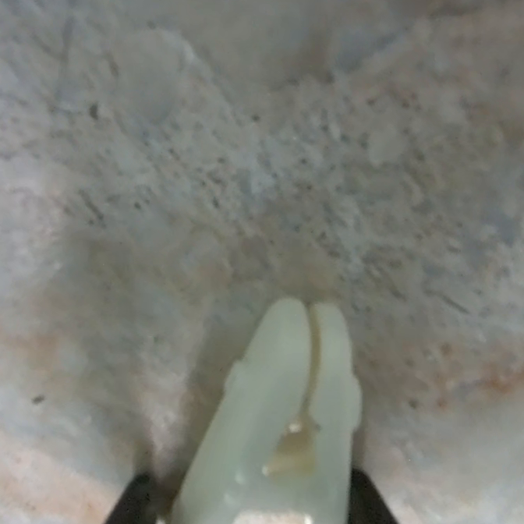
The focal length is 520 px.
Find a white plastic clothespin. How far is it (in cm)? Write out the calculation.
Location: (270, 461)
Endpoints: (192, 461), (349, 480)
Size in the image = sqrt((349 - 192)^2 + (480 - 461)^2) = 158 px
Real size: about 2.8 cm
Depth = focal length * real size / size in the image = 520 * 2.8 / 158 = 9.2 cm
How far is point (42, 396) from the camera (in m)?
0.086
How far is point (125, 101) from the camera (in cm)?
6.6
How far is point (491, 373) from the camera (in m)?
0.088
